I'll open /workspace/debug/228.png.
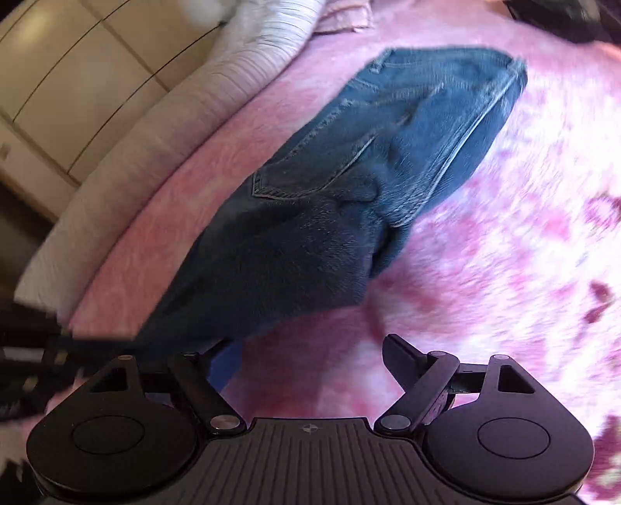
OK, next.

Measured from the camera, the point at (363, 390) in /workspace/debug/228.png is 14.5 cm away.
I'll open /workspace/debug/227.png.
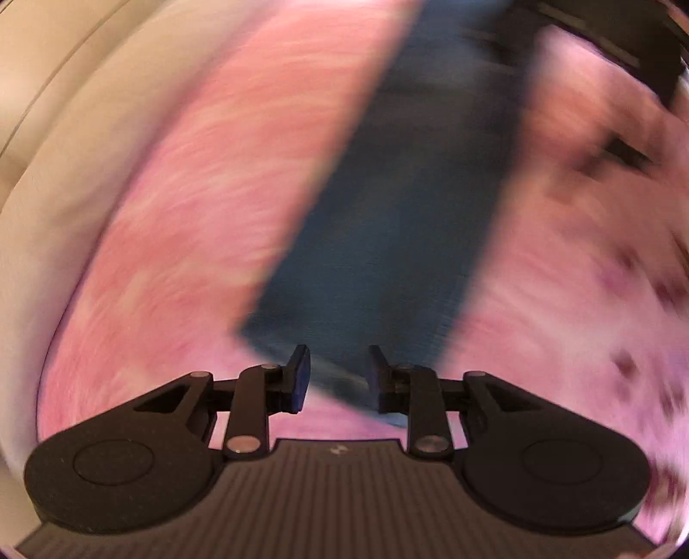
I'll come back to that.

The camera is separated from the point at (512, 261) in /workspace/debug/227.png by 17.8 cm.
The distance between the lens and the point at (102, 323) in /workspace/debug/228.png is 39.8 cm.
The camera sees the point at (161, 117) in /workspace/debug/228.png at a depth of 50.7 cm.
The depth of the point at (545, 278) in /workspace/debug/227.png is 16.8 cm.
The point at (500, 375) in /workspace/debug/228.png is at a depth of 7.4 cm.
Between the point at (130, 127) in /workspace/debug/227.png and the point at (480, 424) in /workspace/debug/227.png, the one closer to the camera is the point at (480, 424) in /workspace/debug/227.png.
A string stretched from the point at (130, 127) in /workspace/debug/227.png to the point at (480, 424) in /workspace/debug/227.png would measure 46.1 cm.
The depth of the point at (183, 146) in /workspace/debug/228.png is 53.2 cm.
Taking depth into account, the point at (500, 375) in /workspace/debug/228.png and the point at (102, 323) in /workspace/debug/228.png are 51.9 cm apart.
